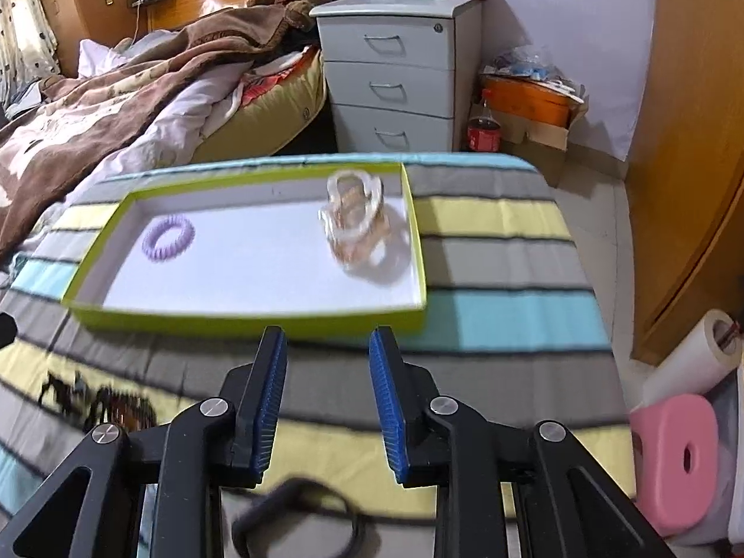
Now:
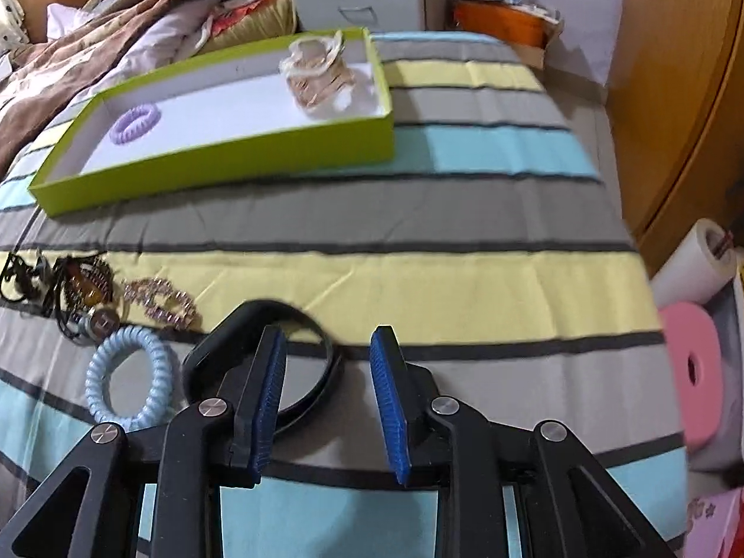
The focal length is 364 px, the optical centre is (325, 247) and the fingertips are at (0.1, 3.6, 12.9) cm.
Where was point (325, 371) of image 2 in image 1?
[349, 542]
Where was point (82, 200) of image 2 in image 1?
[119, 326]
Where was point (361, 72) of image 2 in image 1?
[395, 212]
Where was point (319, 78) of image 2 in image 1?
[358, 241]
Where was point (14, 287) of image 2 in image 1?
[52, 399]
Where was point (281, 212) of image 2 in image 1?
[317, 382]
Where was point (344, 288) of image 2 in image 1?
[369, 466]
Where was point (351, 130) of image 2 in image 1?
[387, 317]
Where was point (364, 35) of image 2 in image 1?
[402, 168]
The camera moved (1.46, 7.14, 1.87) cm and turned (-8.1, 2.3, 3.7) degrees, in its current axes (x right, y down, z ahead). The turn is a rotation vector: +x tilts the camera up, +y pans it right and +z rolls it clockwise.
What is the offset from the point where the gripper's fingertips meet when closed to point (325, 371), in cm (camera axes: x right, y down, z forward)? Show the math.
Match in image 1: (349, 542)
Lens distortion: too large to triangulate
Depth ≈ 13.6 cm
Right of the camera ≈ 0.0 cm
Down from the camera ≈ 4.9 cm
From the fingertips = (right, down, depth) - fingertips = (0.0, 4.9, 13.6) - (0.1, 3.6, 12.9) = (-0.1, 1.3, 0.7) cm
Between the fingers? maybe
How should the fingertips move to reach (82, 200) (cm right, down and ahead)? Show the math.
Match in image 1: (119, 326)
Lens distortion: too large to triangulate
Depth ≈ 22.6 cm
Right of the camera ≈ -18.1 cm
Down from the camera ≈ -3.5 cm
From the fingertips = (right, down, depth) - fingertips = (-18.1, -3.5, 22.6) - (0.1, 3.6, 12.9) = (-18.2, -7.1, 9.7) cm
Between the fingers? no
